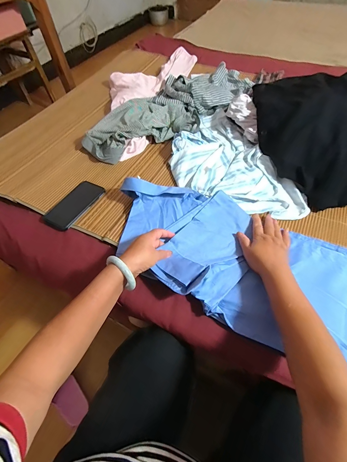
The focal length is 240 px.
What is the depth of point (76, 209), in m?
0.621
